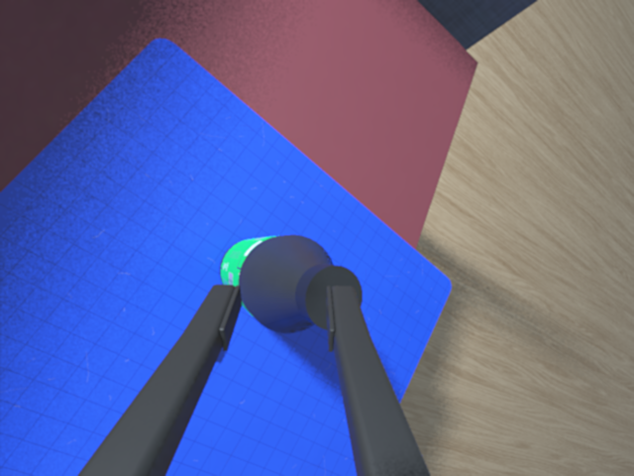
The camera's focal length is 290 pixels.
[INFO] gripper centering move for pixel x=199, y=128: Left: 100 millimetres; up: 39 millimetres.
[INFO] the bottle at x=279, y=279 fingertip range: 38 millimetres.
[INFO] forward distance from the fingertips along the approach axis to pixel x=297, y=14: 324 millimetres.
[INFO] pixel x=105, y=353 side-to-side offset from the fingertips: Left: 169 millimetres.
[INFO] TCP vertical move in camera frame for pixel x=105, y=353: Down.
